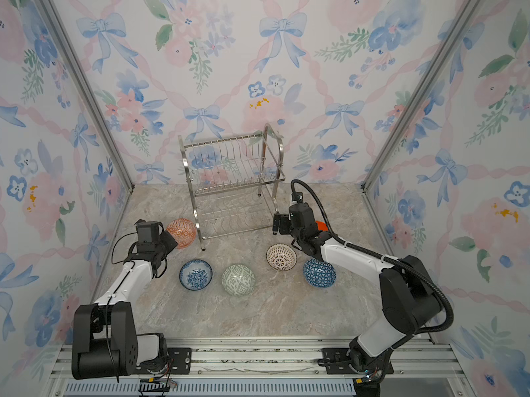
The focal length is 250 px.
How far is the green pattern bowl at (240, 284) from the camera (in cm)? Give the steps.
Edge pixels: (229, 295), (252, 272)
Physical span ~ 11.5 cm
Apparent span = sqrt((252 - 229)**2 + (295 - 272)**2) = 33 px
Distance = focal length * physical span / apparent span = 250 * 11.5 / 33 = 87.1 cm
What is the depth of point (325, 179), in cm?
124.5
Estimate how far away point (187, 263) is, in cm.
90.5
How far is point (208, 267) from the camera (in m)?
0.903
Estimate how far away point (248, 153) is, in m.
1.132
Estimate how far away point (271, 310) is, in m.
0.856
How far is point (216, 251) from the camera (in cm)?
99.9
